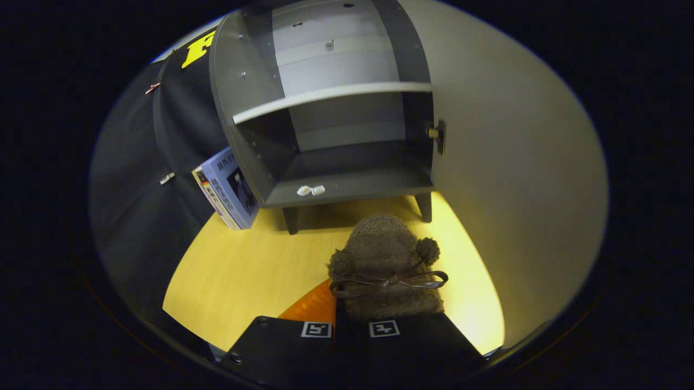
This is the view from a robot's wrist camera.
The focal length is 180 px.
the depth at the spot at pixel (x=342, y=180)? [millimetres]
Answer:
363mm
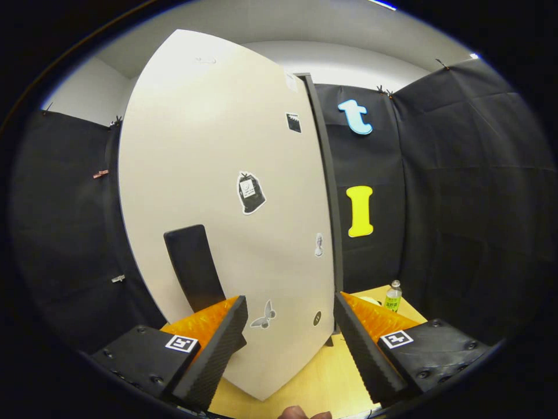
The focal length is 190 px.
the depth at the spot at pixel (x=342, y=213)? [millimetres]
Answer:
926mm
